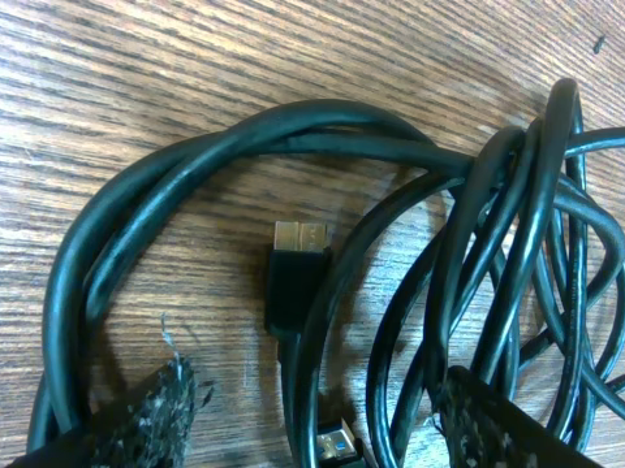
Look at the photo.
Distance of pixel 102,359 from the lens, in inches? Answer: ~3.5 in
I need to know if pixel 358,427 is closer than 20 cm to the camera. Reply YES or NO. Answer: YES
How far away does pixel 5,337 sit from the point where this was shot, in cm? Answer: ~8.0 cm
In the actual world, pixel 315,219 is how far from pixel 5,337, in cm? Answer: ~6.8 cm
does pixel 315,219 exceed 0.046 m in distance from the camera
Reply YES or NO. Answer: YES
